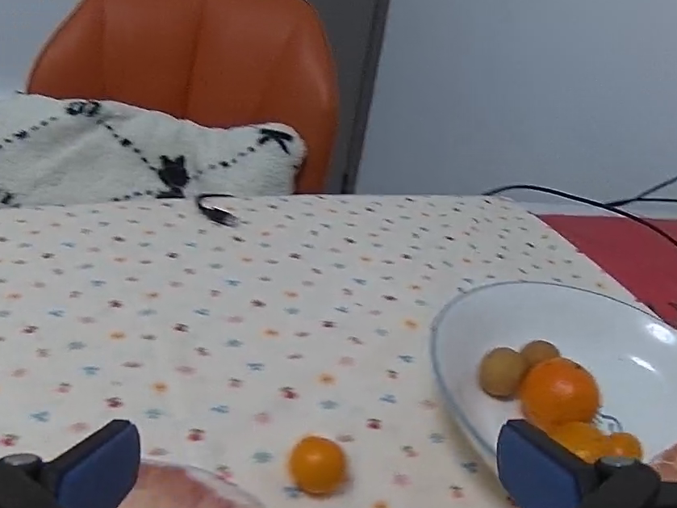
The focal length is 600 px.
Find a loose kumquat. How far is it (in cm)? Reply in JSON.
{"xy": [318, 464], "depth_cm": 24.7}
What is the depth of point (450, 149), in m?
1.522
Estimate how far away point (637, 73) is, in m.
0.953
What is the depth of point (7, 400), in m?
0.267
